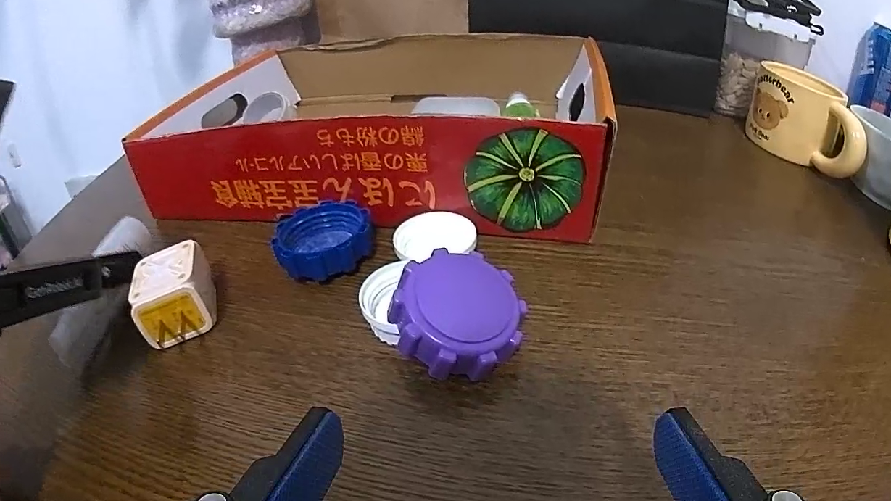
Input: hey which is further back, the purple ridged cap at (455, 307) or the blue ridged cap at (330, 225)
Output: The blue ridged cap is the farther one.
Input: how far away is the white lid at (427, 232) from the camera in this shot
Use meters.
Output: Its depth is about 0.216m.
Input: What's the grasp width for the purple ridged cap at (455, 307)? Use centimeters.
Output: Around 4.9cm across.
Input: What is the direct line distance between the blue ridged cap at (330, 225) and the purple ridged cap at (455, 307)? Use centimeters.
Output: Approximately 10.8cm.
